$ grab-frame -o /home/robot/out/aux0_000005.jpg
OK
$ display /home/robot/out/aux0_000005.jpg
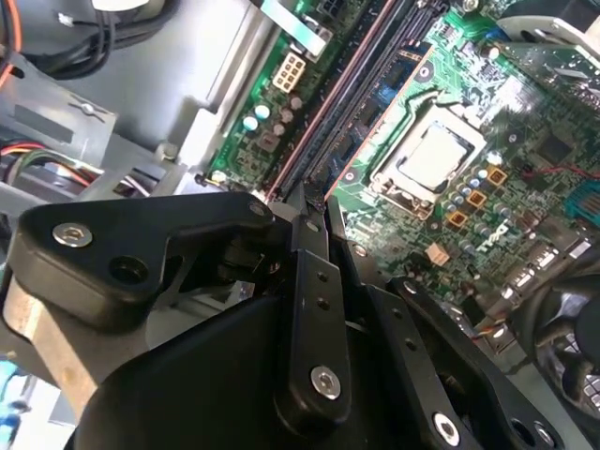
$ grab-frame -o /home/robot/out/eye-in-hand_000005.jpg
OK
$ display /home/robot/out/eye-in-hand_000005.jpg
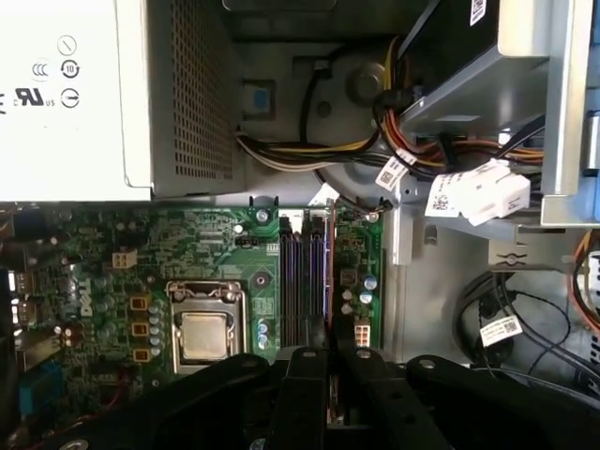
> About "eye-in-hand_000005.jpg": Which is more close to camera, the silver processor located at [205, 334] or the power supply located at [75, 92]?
The power supply.
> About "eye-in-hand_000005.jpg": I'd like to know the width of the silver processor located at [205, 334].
Around 3.2 centimetres.
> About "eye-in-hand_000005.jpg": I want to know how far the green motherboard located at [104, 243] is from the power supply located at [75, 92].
Around 17.2 centimetres.
